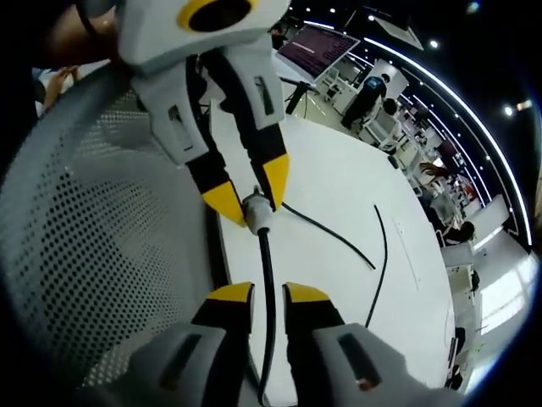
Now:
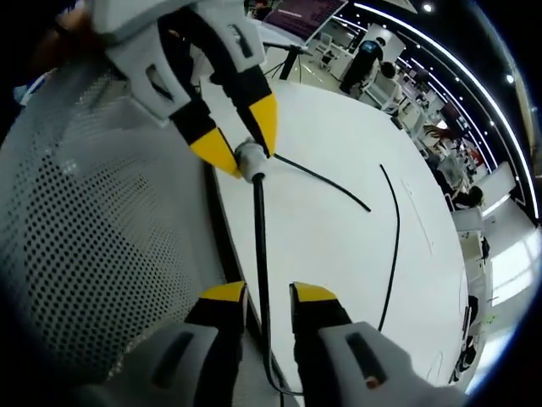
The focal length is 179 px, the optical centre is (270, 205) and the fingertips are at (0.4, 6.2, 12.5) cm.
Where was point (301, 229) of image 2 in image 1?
[293, 268]
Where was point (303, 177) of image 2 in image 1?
[299, 222]
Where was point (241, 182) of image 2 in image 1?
[245, 231]
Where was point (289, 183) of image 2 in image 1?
[286, 228]
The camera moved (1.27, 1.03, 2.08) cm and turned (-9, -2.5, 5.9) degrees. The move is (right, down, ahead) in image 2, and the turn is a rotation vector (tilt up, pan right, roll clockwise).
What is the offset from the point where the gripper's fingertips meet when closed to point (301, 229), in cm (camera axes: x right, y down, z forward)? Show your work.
Match in image 1: (293, 268)
Lens distortion: small
Without the rotation = (293, 268) rotated by (9, 2.5, -5.9) degrees = (305, 235)
Disparity in y = 235 − 229 = 6 px, too small to triangulate
Depth by eye ≈ 27.8 cm
Right of the camera = (x − centre x) × depth / focal length = (301 − 270) × 27.8 / 179 = 4.8 cm
Down from the camera = (y − centre y) × depth / focal length = (229 − 205) × 27.8 / 179 = 3.7 cm
Offset = (right, down, depth) − fingertips = (4.8, 3.7, 27.8) − (0.4, 6.2, 12.5) = (4.4, -2.5, 15.3) cm
Between the fingers? no
